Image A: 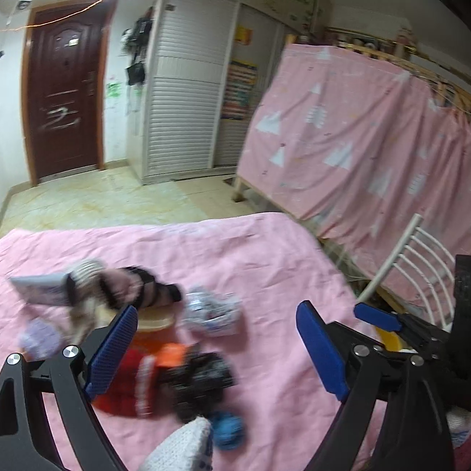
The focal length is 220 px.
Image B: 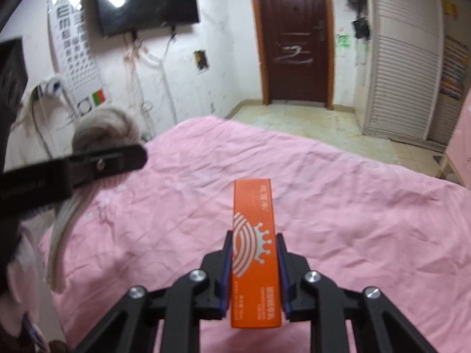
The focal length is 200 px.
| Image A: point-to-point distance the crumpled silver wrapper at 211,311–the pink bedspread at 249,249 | 14.3 cm |
